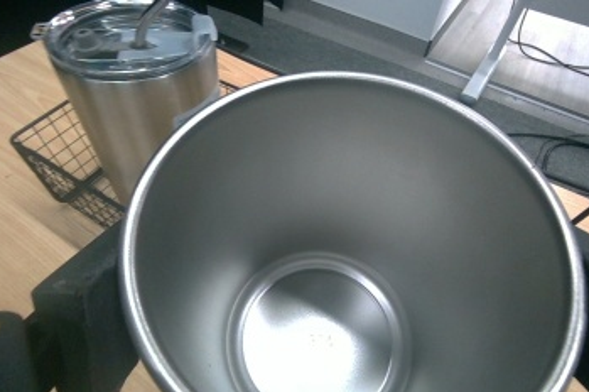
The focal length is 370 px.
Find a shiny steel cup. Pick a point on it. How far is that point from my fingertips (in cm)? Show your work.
Where the fingertips would meet: pixel (331, 230), depth: about 11.2 cm
Shiny steel cup: pixel (351, 269), depth: about 11.4 cm
Forward = object depth - fingertip depth = 11.4 - 11.2 = 0.2 cm
Right of the fingertips: about 0.6 cm
Down from the fingertips: about 1.2 cm
Straight-line distance = sqrt(forward^2 + right^2 + down^2) = sqrt(0.2^2 + 0.6^2 + 1.2^2) = 1.4 cm
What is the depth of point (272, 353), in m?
0.100
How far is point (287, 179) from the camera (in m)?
0.097
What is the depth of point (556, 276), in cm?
6.8
